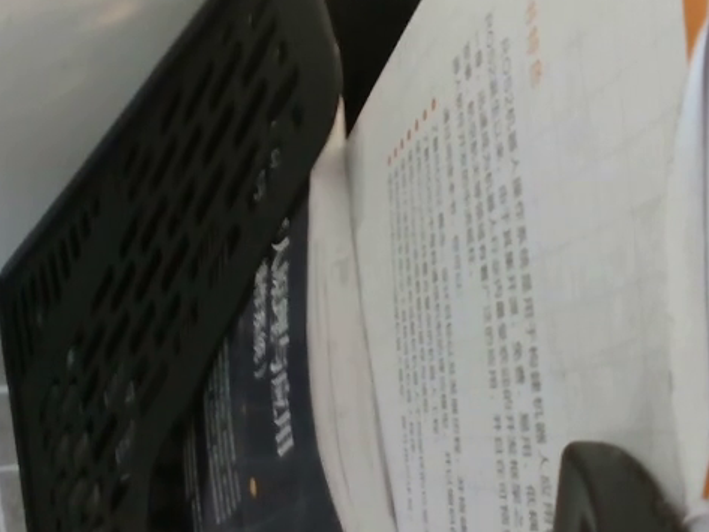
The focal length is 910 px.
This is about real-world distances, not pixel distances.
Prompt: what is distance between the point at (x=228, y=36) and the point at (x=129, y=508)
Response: about 19.6 cm

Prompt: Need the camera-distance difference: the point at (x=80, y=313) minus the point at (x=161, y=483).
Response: about 7.8 cm

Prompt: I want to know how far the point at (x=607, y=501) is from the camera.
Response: about 9.4 cm

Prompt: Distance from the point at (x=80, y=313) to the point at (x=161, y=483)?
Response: about 11.5 cm

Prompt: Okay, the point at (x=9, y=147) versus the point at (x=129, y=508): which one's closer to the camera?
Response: the point at (x=129, y=508)

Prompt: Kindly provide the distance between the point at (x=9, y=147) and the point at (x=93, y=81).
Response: about 5.6 cm

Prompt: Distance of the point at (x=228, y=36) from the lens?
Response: about 36.8 cm

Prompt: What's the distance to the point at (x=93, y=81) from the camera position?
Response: about 40.5 cm

